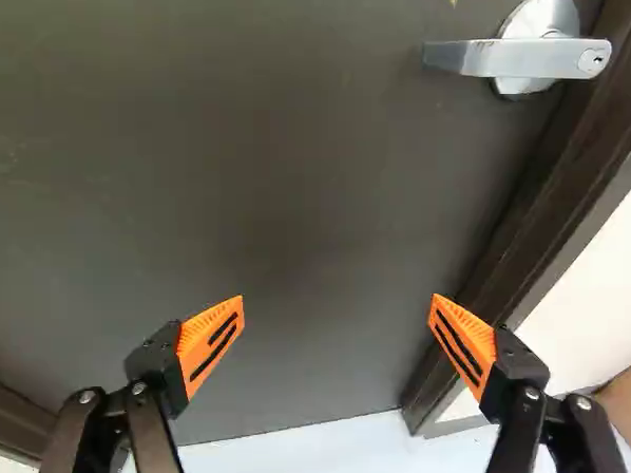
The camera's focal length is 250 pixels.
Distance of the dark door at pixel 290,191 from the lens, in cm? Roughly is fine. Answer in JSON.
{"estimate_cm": 30}

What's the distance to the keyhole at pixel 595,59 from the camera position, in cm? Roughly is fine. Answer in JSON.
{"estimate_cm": 18}

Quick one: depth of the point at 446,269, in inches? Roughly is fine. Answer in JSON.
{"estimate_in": 16}

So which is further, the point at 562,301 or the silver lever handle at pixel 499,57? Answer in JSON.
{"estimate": "point at 562,301"}

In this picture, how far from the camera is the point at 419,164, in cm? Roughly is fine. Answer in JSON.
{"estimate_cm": 30}

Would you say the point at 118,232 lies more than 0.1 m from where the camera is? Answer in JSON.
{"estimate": true}

